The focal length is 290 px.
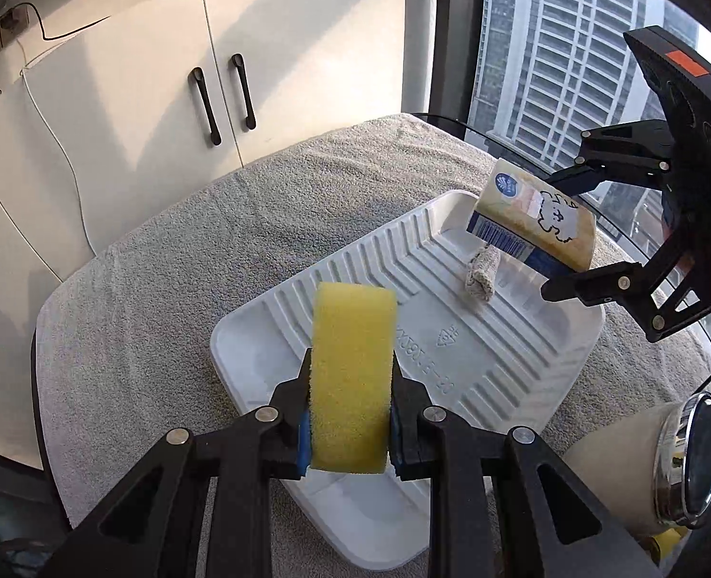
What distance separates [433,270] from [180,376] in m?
0.22

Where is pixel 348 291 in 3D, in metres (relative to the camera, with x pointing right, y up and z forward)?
(-0.002, -0.001, 0.100)

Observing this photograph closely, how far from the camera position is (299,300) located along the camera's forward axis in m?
0.21

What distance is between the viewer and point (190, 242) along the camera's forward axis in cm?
26.8

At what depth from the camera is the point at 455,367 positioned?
0.657 ft

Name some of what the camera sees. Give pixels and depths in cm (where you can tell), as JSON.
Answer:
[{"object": "small rolled grey cloth", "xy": [482, 274], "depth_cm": 22.1}, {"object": "grey towel", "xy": [207, 245], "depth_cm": 26.4}, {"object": "pack", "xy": [532, 216], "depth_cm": 13.8}, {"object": "white ribbed tray", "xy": [494, 360], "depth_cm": 20.2}, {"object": "window", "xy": [566, 63]}, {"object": "yellow sponge", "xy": [353, 374], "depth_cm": 9.0}]

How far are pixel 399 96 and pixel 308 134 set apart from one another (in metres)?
0.23

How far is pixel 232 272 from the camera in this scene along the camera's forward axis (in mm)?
245

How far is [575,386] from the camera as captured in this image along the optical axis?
182 mm

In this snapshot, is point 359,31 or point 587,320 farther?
point 359,31

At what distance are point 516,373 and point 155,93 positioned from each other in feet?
1.57

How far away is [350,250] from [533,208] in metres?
0.13

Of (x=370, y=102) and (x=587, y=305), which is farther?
(x=370, y=102)

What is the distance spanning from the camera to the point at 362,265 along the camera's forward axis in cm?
23.1

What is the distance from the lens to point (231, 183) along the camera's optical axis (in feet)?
1.06

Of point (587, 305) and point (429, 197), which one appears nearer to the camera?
point (587, 305)

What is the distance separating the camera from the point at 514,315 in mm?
223

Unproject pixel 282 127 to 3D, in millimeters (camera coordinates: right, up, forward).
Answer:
(-116, 258, 410)
